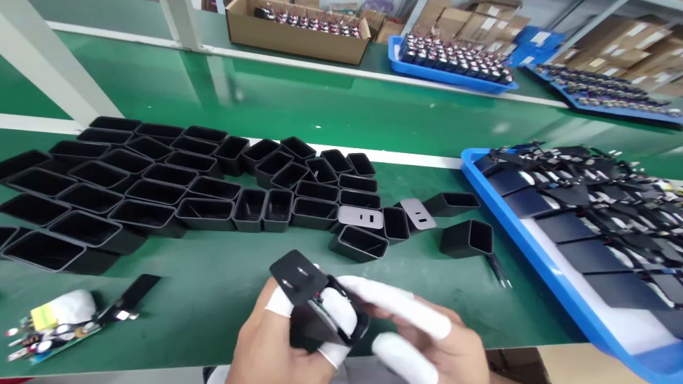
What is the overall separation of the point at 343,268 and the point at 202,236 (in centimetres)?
18.5

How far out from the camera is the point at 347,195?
0.316m

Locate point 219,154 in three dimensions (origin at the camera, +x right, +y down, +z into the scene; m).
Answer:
(-0.162, -0.066, 0.275)

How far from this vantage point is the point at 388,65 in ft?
2.502

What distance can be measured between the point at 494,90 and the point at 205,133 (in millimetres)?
893

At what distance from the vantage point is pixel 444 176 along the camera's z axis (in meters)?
0.446

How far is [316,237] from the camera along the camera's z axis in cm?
29.6

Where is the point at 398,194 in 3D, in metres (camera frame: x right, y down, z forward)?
(0.094, 0.005, 0.386)

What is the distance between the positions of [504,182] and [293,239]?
1.288 feet

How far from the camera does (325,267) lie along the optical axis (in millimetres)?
275

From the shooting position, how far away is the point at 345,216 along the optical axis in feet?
0.878

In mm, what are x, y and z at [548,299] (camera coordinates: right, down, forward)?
(282, 196, 340)

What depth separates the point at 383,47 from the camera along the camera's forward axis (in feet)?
2.853

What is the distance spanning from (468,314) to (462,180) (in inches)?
11.30

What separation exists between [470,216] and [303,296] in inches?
14.11

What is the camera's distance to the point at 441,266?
1.058 ft

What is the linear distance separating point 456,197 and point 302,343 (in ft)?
0.973

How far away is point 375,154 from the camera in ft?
1.490
